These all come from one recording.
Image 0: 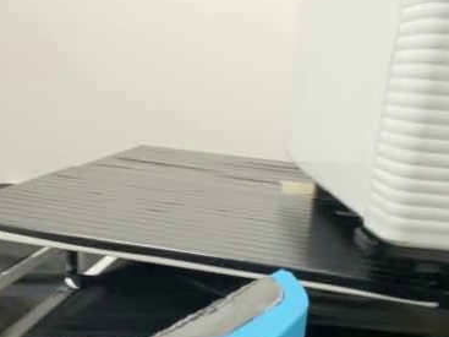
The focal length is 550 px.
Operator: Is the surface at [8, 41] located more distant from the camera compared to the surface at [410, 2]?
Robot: Yes.
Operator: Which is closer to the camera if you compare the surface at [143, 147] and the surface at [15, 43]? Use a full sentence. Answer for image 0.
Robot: Of the surface at [15, 43] and the surface at [143, 147], the one nearer the lens is the surface at [143, 147].
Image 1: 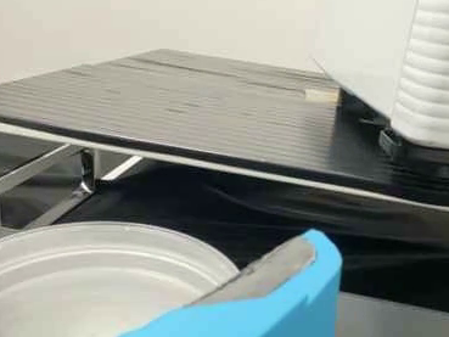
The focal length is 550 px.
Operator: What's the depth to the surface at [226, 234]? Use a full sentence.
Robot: The surface at [226, 234] appears at a camera distance of 0.650 m.
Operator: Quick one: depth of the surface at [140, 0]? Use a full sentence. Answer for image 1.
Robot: The surface at [140, 0] is at a depth of 1.166 m.
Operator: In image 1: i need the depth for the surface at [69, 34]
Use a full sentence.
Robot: The camera's distance to the surface at [69, 34] comes out to 1.230 m.
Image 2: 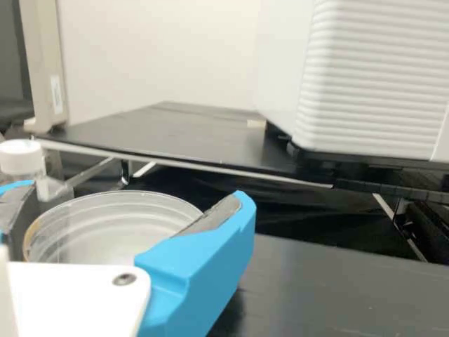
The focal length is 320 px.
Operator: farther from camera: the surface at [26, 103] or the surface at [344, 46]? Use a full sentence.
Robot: Between the surface at [26, 103] and the surface at [344, 46], the greater distance from the camera belongs to the surface at [26, 103].
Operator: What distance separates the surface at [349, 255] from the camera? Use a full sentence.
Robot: By my estimate, the surface at [349, 255] is 0.200 m from the camera.
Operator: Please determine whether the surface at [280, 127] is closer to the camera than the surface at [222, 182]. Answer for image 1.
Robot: Yes.
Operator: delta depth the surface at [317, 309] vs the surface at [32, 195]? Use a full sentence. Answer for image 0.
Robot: Seen from the camera, the surface at [317, 309] lies further off than the surface at [32, 195] by about 0.194 m.
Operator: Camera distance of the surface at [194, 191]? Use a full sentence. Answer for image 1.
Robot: From where the picture was taken, the surface at [194, 191] is about 0.758 m away.
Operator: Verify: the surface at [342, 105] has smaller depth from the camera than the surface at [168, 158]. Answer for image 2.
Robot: Yes.
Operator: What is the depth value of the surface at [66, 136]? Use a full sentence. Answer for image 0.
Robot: The surface at [66, 136] lies at roughly 1.254 m from the camera.
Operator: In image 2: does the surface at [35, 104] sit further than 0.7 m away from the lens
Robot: No.
